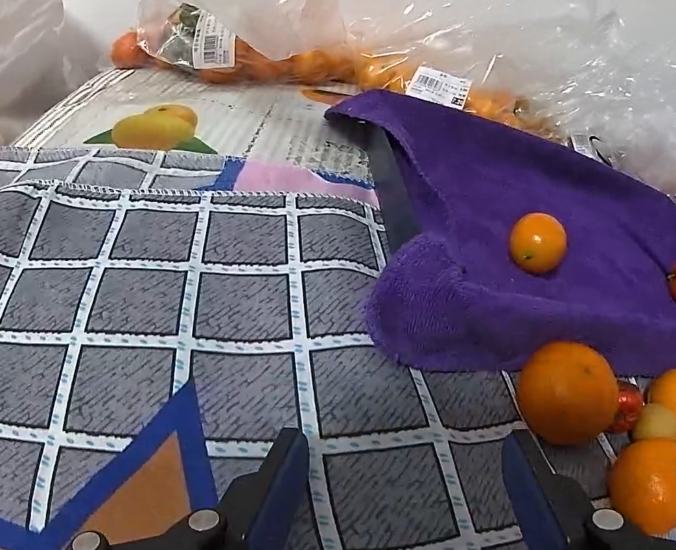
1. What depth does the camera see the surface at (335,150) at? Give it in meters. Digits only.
0.274
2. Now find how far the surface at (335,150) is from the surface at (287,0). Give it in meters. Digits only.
0.121
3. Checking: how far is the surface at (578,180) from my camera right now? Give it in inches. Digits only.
12.7
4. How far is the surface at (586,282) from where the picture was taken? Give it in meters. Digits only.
0.220
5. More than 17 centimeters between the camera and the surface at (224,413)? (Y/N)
N
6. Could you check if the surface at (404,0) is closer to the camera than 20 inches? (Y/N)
Y
